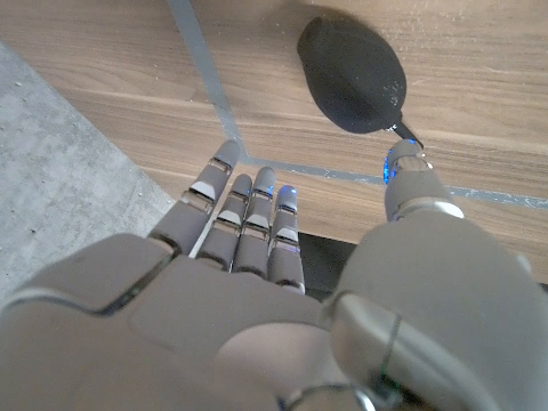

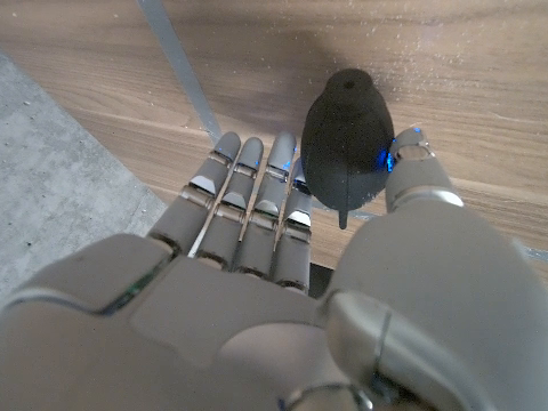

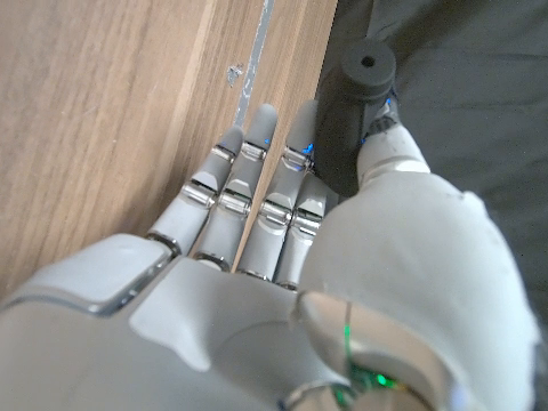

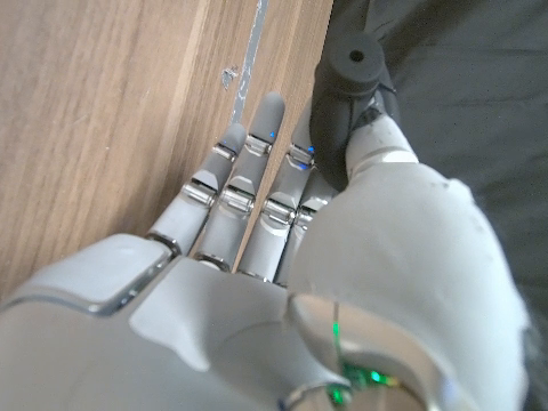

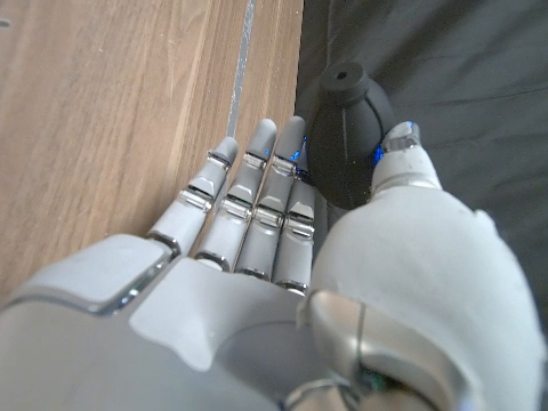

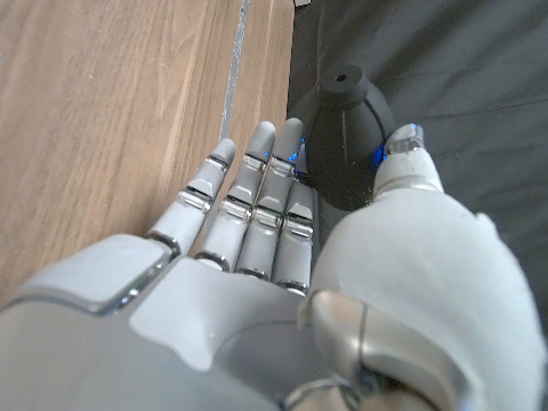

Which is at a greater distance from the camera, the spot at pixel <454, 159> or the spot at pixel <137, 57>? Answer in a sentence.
Between the spot at pixel <454, 159> and the spot at pixel <137, 57>, the one lying at greater depth is the spot at pixel <454, 159>.
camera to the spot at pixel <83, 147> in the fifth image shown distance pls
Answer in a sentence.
From where the picture was taken, the spot at pixel <83, 147> in the fifth image shown is about 13.5 cm away.
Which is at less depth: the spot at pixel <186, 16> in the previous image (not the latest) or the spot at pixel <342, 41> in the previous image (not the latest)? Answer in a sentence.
Of the spot at pixel <342, 41> in the previous image (not the latest) and the spot at pixel <186, 16> in the previous image (not the latest), the one nearer the lens is the spot at pixel <186, 16> in the previous image (not the latest).
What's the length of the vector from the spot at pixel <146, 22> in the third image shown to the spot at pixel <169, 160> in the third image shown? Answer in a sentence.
The straight-line distance between the spot at pixel <146, 22> in the third image shown and the spot at pixel <169, 160> in the third image shown is 7.2 cm.
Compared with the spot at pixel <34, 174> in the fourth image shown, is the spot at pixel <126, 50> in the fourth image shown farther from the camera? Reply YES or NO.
YES.
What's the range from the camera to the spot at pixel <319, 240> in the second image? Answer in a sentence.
The depth at the spot at pixel <319, 240> in the second image is 40.3 cm.
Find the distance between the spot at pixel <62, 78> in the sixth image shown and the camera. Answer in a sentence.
The camera is separated from the spot at pixel <62, 78> in the sixth image shown by 13.4 cm.
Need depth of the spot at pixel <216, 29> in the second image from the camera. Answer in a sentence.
The spot at pixel <216, 29> in the second image has a depth from the camera of 16.0 cm.
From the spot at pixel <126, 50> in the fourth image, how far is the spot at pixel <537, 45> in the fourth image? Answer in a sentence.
The spot at pixel <537, 45> in the fourth image lies at a distance from the spot at pixel <126, 50> in the fourth image of about 63.0 cm.
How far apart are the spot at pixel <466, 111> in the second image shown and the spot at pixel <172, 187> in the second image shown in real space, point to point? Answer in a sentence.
The estimated distance from the spot at pixel <172, 187> in the second image shown to the spot at pixel <466, 111> in the second image shown is 39.9 cm.
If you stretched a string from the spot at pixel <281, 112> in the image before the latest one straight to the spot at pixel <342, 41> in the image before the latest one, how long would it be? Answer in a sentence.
Measured point to point, the spot at pixel <281, 112> in the image before the latest one and the spot at pixel <342, 41> in the image before the latest one are 27.8 cm apart.
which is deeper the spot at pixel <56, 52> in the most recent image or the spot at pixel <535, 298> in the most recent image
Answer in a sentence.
Of the spot at pixel <56, 52> in the most recent image and the spot at pixel <535, 298> in the most recent image, the one with the larger depth is the spot at pixel <535, 298> in the most recent image.
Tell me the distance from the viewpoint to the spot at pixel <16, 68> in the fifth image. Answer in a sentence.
The spot at pixel <16, 68> in the fifth image sits 10.9 cm from the camera.
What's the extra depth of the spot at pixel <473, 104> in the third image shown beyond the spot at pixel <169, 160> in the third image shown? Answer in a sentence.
The spot at pixel <473, 104> in the third image shown is farther from the camera than the spot at pixel <169, 160> in the third image shown by 28.1 cm.
